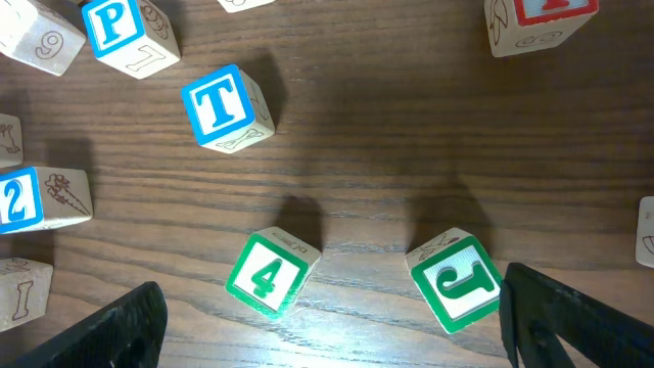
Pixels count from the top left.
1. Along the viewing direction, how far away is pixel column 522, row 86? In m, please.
It's roughly 0.158 m from the lens.
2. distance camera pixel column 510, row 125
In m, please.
Looks like 0.158 m.
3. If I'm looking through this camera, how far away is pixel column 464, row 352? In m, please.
0.158 m or so.
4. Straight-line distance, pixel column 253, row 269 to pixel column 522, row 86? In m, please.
Estimated: 0.152 m.
